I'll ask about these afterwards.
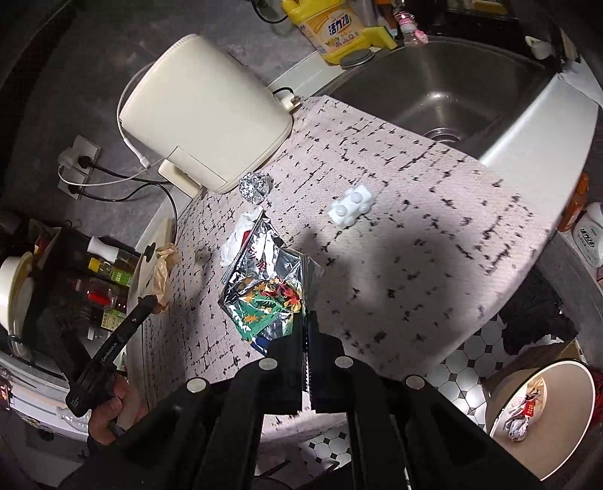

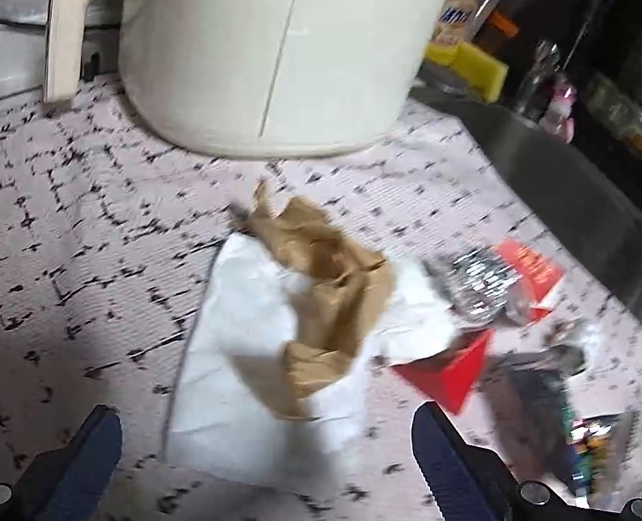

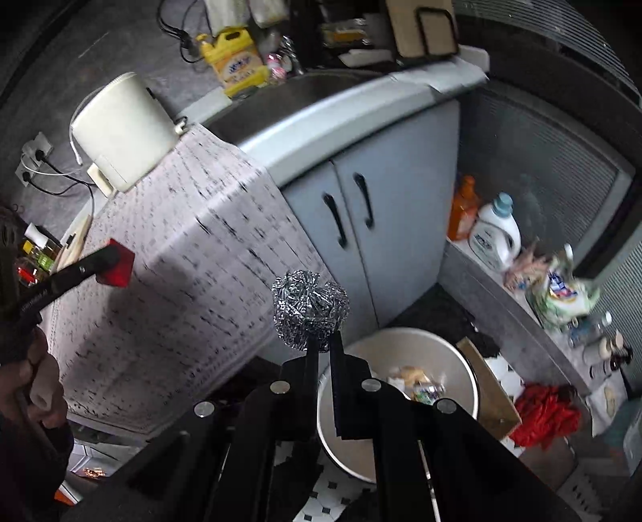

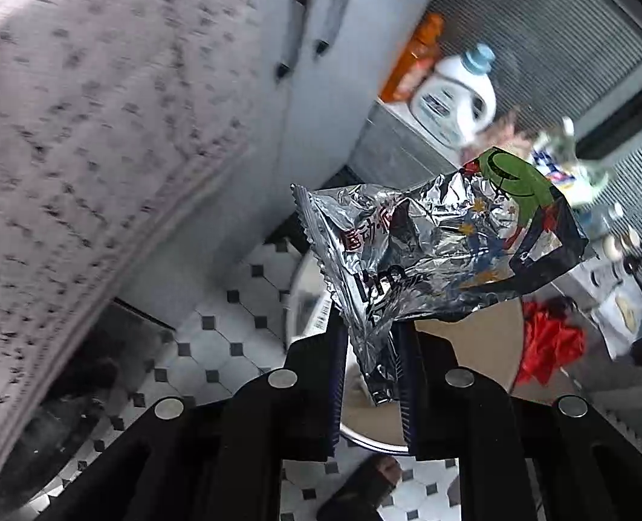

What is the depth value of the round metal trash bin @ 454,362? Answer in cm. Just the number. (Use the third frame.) 31.2
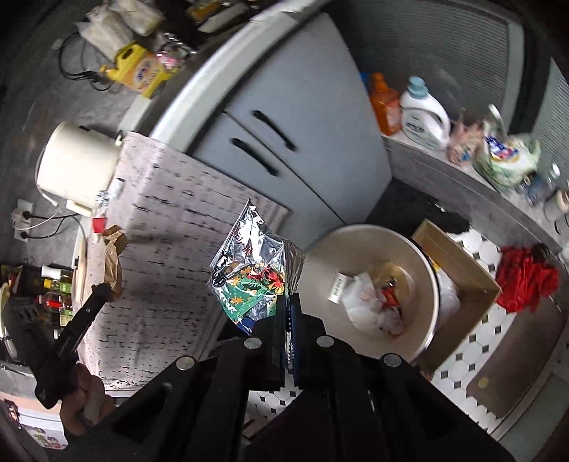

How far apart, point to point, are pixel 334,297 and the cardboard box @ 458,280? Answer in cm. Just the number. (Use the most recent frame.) 51.4
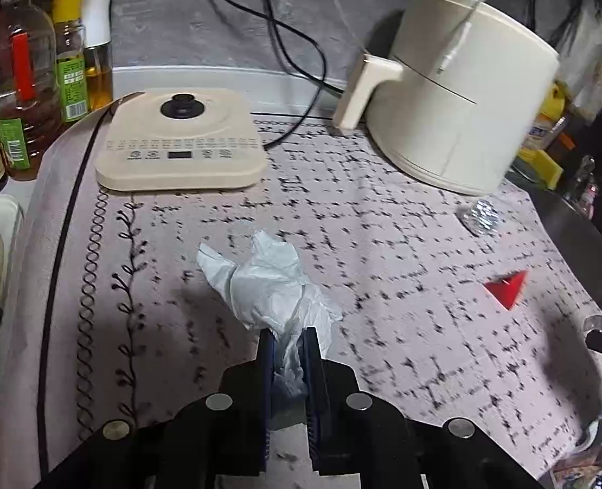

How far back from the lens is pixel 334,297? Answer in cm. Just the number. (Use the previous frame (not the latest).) 45.4
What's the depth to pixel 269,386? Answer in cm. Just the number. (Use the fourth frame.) 8.0
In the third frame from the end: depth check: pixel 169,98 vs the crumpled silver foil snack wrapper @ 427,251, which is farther pixel 169,98
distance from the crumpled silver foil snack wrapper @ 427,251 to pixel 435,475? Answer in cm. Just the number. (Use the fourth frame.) 107.7
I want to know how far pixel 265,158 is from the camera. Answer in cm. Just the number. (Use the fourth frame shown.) 52.4
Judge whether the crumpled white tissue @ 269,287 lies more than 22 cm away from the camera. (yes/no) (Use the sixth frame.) No
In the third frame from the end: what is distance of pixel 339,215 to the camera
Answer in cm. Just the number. 12.2
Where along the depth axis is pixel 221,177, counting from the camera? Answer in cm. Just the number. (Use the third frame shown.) 26.9
